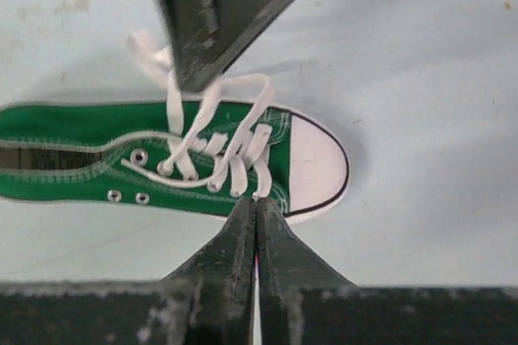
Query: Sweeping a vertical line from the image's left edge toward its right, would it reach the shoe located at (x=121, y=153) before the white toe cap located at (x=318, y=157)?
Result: yes
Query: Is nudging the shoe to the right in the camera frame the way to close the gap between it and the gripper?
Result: yes
